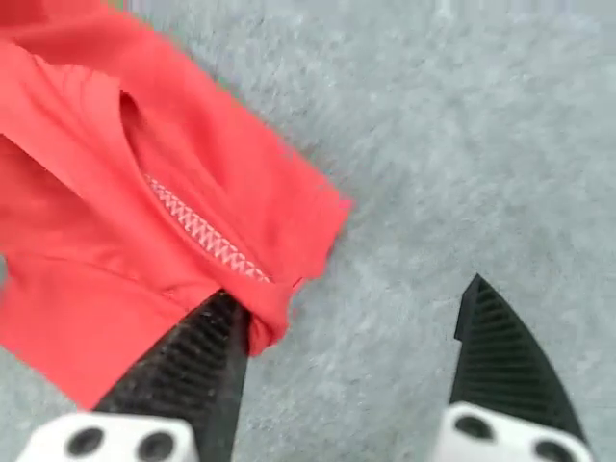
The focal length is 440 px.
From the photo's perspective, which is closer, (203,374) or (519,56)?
(203,374)

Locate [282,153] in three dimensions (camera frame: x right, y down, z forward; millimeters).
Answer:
(-11, -40, 243)

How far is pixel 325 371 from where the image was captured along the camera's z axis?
0.300 meters

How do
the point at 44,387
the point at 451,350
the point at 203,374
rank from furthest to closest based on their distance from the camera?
1. the point at 451,350
2. the point at 44,387
3. the point at 203,374

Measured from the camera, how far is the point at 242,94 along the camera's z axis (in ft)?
0.903

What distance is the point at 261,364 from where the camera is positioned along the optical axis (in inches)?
11.52

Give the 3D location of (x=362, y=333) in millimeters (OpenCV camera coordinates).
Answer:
(42, 75, 302)

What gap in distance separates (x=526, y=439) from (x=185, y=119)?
0.206 metres

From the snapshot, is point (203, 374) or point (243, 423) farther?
point (243, 423)

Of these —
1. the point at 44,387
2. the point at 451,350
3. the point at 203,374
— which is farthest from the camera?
the point at 451,350

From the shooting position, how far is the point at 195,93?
0.752 feet

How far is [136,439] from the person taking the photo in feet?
0.235

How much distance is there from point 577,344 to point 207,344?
33.1cm

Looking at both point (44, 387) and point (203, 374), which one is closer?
point (203, 374)

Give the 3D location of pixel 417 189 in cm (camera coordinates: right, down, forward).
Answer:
(7.9, -2.4, 30.0)

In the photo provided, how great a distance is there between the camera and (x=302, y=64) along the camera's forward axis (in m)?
0.280

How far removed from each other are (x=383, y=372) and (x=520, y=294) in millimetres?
115

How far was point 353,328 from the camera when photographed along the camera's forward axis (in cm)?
30.1

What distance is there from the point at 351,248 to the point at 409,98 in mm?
108

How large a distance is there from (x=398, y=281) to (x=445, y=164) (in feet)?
0.286

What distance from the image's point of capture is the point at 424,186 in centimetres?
30.1

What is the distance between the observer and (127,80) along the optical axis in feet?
0.749

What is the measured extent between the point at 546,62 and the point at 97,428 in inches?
13.50
